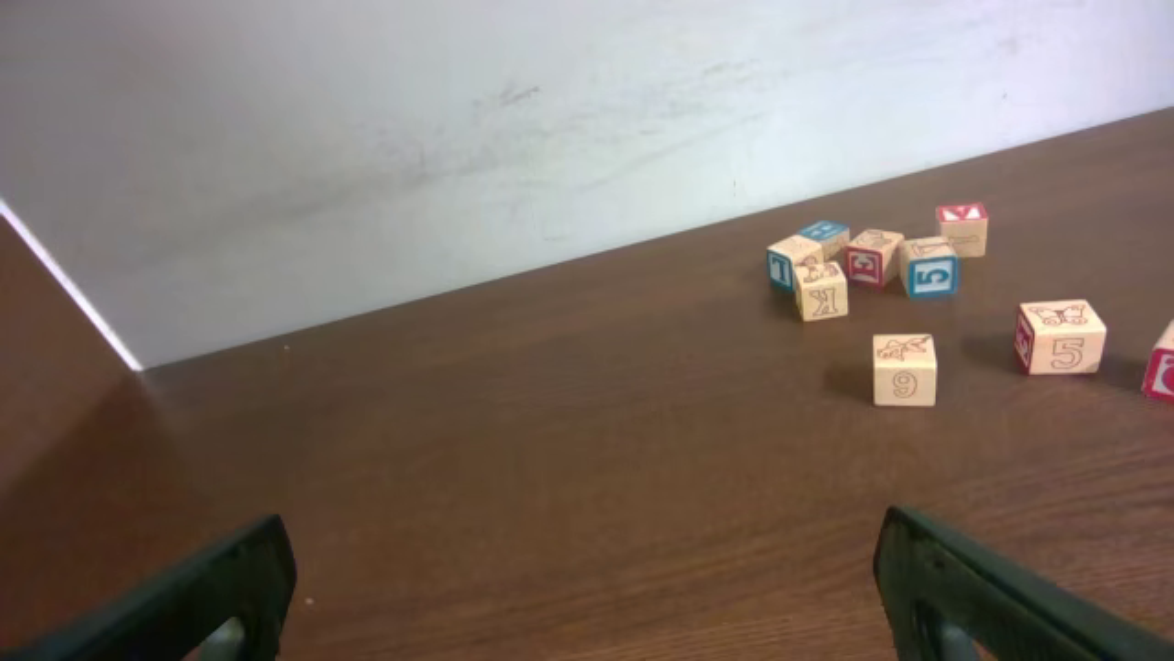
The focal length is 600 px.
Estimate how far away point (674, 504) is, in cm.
31.3
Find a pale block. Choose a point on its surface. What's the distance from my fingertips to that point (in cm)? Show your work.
Where the fingertips would meet: at (584, 543), depth ≈ 9.5 cm
Pale block: at (903, 355), depth ≈ 31.9 cm
Ahead = object depth − fingertip depth = 31.9 − 9.5 = 22.4 cm
Right of the fingertips ≈ 16.9 cm
Down from the fingertips ≈ -2.1 cm
Straight-line distance = √(ahead² + right² + down²) = √(22.4² + 16.9² + (-2.1)²) = 28.1 cm
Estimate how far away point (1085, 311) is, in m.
0.31
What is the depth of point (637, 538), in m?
0.30
